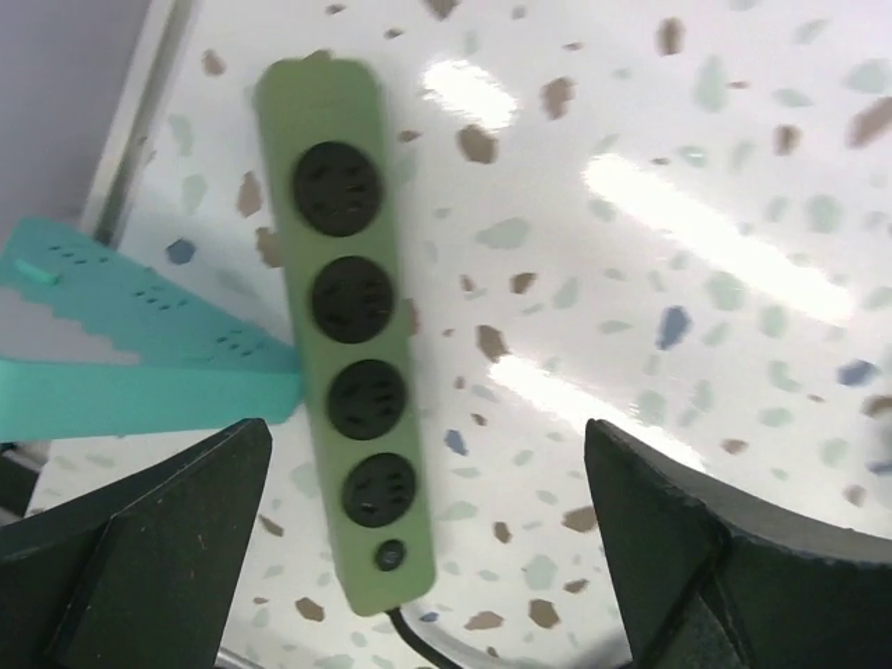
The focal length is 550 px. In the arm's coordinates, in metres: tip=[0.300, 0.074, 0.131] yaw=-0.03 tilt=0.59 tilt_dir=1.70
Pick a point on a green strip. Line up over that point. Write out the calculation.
Green strip: pixel (347, 321)
Going straight down, the gripper lands at: (460, 327)
Error right in the image ≈ -0.042 m
Error up in the image ≈ 0.012 m
Image right, in the arm's axes = (cos(yaw), sin(yaw)) = (cos(-0.03), sin(-0.03)) = (1.000, -0.030)
Image up, in the arm's axes = (-sin(yaw), cos(yaw)) = (0.030, 1.000)
Move = error right * image right + error up * image up = -0.042 * (1.000, -0.030) + 0.012 * (0.030, 1.000) = (-0.042, 0.013) m
Goal = tip + move = (0.300, 0.074) + (-0.042, 0.013) = (0.258, 0.087) m
Length of the move = sqrt((-0.042)^2 + 0.013^2) = 0.044 m
Lined up already (within 0.02 m)? 0.044 >= 0.02, so no
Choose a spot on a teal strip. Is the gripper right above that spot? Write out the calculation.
Teal strip: pixel (138, 347)
Going straight down, the gripper lands at: (460, 327)
Error right in the image ≈ -0.116 m
Error up in the image ≈ 0.006 m (measured parallel to the ground, though from here the point appears below the landing spot)
Image right, in the arm's axes = (cos(yaw), sin(yaw)) = (cos(-0.03), sin(-0.03)) = (1.000, -0.030)
Image up, in the arm's axes = (-sin(yaw), cos(yaw)) = (0.030, 1.000)
Move = error right * image right + error up * image up = -0.116 * (1.000, -0.030) + 0.006 * (0.030, 1.000) = (-0.116, 0.009) m
Goal = tip + move = (0.300, 0.074) + (-0.116, 0.009) = (0.184, 0.083) m
Length of the move = sqrt((-0.116)^2 + 0.009^2) = 0.116 m
Lined up (within 0.02 m)? 0.116 >= 0.02, so no
